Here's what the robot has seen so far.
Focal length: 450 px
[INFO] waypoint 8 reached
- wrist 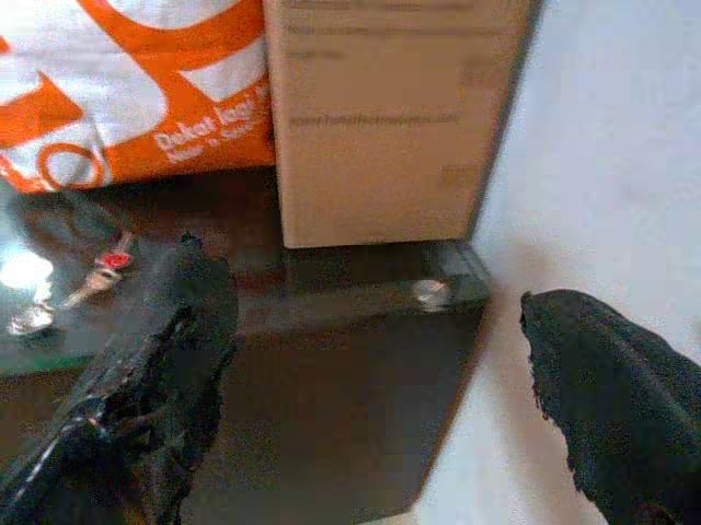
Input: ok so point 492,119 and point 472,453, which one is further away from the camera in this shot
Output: point 472,453
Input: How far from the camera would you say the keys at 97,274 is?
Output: 0.356 metres
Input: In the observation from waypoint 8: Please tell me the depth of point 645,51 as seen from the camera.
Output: 0.240 metres
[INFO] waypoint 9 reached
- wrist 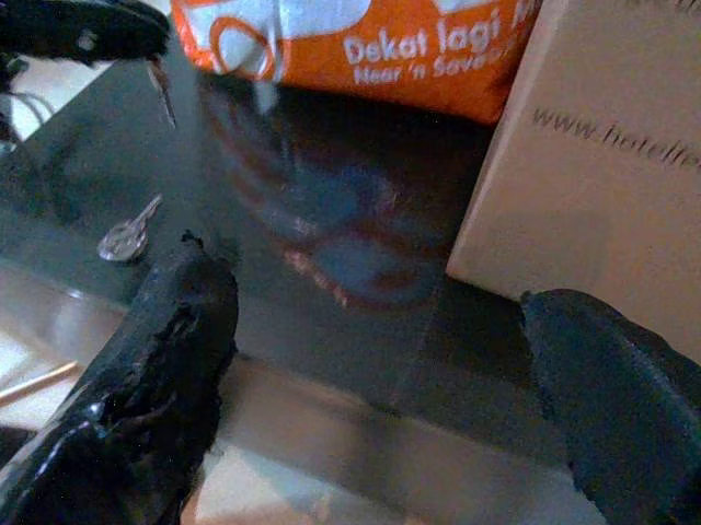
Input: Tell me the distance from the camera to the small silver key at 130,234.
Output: 0.267 metres
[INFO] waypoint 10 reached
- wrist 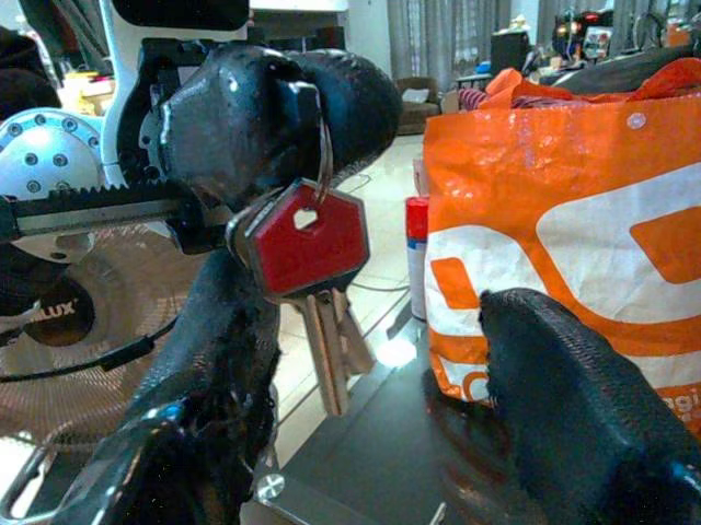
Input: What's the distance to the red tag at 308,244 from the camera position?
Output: 0.078 metres
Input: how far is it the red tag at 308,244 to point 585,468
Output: 0.056 metres
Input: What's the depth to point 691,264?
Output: 0.338 metres
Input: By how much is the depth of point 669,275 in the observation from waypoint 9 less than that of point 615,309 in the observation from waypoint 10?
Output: 0.183 metres
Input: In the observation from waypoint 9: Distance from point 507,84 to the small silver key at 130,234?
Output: 0.262 metres
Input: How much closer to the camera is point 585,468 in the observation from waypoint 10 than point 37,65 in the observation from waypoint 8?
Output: 0.300 metres
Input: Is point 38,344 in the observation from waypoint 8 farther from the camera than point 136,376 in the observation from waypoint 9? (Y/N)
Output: Y
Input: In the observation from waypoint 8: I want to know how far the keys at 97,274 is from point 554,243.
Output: 0.363 metres
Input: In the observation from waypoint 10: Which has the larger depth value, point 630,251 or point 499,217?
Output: point 499,217
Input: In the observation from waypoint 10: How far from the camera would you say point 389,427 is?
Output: 0.515 metres
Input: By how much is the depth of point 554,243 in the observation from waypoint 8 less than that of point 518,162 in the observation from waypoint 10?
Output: 0.066 metres
